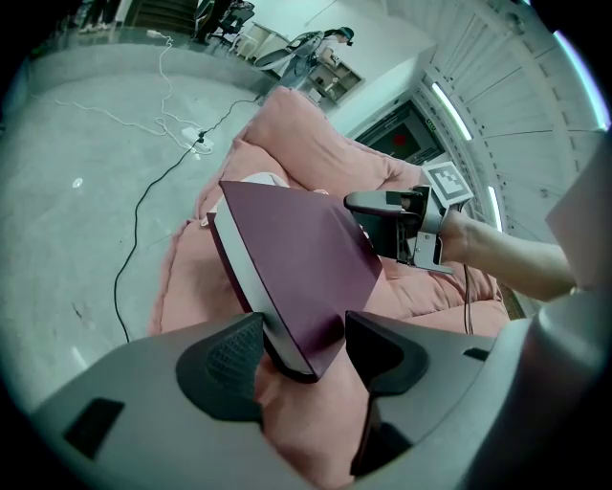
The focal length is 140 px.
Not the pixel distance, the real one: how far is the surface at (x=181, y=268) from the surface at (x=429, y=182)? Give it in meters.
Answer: 0.368 m
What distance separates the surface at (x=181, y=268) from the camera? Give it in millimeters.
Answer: 159 mm
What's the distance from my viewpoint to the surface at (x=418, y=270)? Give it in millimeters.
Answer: 402 mm
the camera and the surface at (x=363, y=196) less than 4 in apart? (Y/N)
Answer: N
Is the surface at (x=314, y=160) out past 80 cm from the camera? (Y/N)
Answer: N
